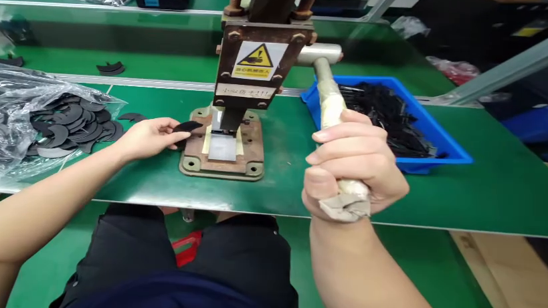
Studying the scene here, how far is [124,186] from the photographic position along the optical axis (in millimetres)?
350

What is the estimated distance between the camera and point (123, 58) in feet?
7.23

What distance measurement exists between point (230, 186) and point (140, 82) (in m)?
0.42

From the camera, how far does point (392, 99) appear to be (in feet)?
2.12

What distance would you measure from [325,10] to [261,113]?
862mm

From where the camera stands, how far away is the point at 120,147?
0.28 m

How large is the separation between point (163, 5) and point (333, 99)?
3.724 ft

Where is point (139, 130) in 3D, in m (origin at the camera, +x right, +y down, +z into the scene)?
(-0.215, -0.049, 0.303)

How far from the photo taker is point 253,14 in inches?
6.91

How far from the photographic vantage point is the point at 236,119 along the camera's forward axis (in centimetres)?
34.2

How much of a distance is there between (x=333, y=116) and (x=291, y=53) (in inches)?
3.72

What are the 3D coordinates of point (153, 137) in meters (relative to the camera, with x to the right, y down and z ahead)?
(-0.193, -0.033, 0.313)

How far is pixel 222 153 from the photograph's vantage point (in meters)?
0.39

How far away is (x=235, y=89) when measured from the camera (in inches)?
10.39

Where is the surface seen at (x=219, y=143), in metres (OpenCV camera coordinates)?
(-0.101, -0.025, 0.404)

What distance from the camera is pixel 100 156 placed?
0.831 ft
